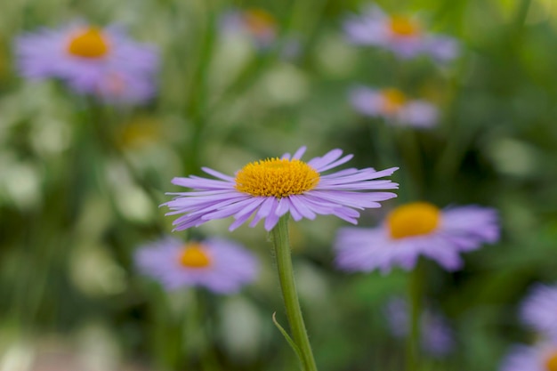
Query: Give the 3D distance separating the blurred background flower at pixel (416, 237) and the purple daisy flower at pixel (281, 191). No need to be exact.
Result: 11 cm
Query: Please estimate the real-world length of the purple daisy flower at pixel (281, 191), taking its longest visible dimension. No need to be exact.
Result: 4 cm
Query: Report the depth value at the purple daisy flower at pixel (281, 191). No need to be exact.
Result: 21 cm
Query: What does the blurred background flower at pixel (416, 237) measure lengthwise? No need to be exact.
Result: 5 cm
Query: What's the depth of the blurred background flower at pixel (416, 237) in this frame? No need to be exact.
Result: 32 cm
